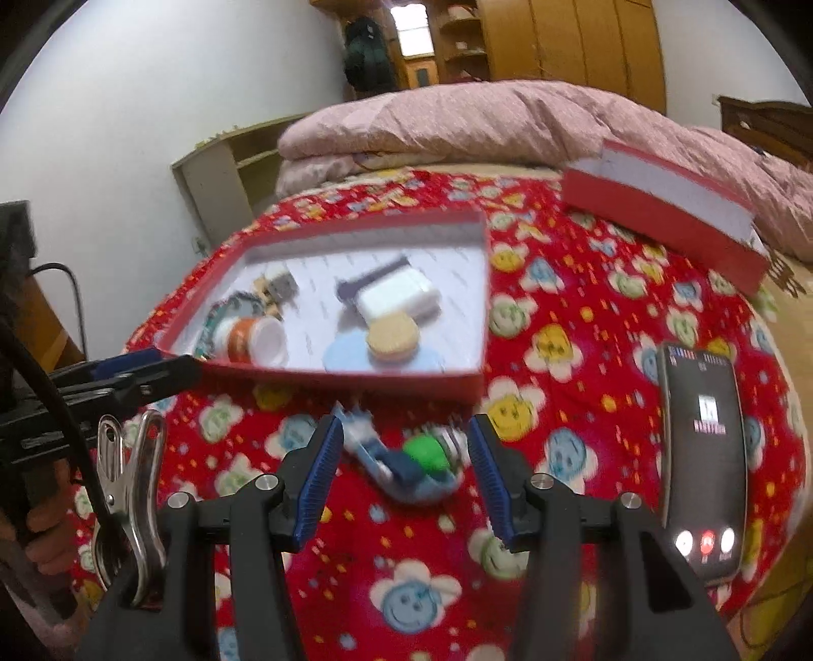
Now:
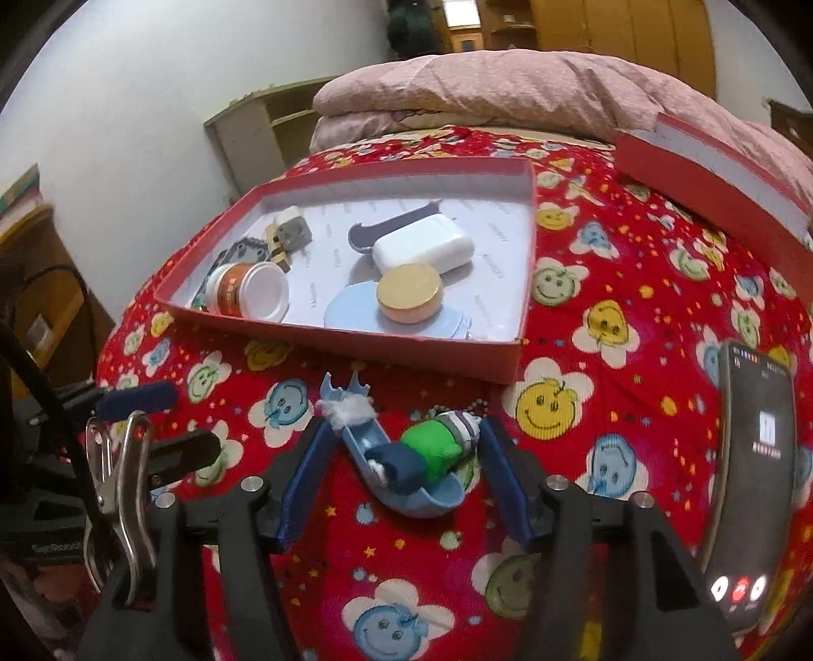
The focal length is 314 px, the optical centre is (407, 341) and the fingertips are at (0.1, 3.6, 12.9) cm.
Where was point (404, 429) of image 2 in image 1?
[400, 444]
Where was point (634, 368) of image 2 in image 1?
[578, 378]
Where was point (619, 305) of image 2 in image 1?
[563, 329]
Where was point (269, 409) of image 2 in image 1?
[284, 440]
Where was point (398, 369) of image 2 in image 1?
[388, 398]
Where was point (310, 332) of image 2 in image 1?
[315, 375]
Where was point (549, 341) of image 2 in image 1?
[506, 365]
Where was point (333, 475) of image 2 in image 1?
[348, 483]
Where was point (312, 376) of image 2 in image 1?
[318, 411]
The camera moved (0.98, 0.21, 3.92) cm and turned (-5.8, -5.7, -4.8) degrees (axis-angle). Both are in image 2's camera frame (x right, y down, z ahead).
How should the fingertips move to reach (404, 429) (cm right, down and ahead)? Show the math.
Match in image 1: (400, 444)
Lens distortion: small
Corrected for the turn = (400, 444) rotated by (5.8, 5.7, 4.8) degrees = (424, 410)
Shift in x = 424 - 404 = 20 px
Pixels from centre = 424 - 407 = 17 px
Depth = (focal length * move right - pixels from centre * move ahead) / shift = (314 * 0.98 - 17 * 3.92) / 20 = (307.72 - 66.64) / 20 = 241.08 / 20 = 12.1 cm
Right of the camera = (x - centre x) * depth / focal length = (404 - 407) * 12.1 / 314 = -0.1 cm
Down from the camera = (y - centre y) * depth / focal length = (429 - 341) * 12.1 / 314 = 3.4 cm
Offset = (right, down, depth) - fingertips = (-0.1, 3.4, 12.1) - (0.1, 3.6, 12.9) = (-0.2, -0.2, -0.8) cm
If I closed now, would that point be between the fingertips? yes
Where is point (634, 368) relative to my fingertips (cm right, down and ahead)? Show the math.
Match in image 1: (578, 378)
Lens distortion: too large to triangulate
Estimated depth ~ 11.8 cm
Right of the camera ~ 10.7 cm
Down from the camera ~ 1.3 cm
Offset = (right, down, depth) - fingertips = (10.7, 1.3, 11.8) - (0.1, 3.6, 12.9) = (10.6, -2.3, -1.1) cm
If I closed now, would that point be between the fingertips? no
